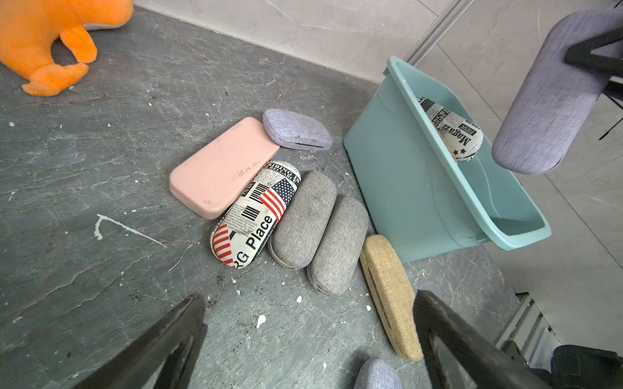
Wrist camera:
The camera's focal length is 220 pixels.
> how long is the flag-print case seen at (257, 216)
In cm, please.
Around 15.8 centimeters, longest side.
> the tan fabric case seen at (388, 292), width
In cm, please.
I'd put it at 6.0 centimeters.
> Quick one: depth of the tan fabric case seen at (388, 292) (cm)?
It's roughly 30.5 centimeters from the lens.
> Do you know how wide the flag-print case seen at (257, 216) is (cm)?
5.8 centimeters or so.
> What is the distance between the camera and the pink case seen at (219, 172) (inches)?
That's 10.7 inches.
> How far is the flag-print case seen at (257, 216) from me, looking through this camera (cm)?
That's 26.2 centimeters.
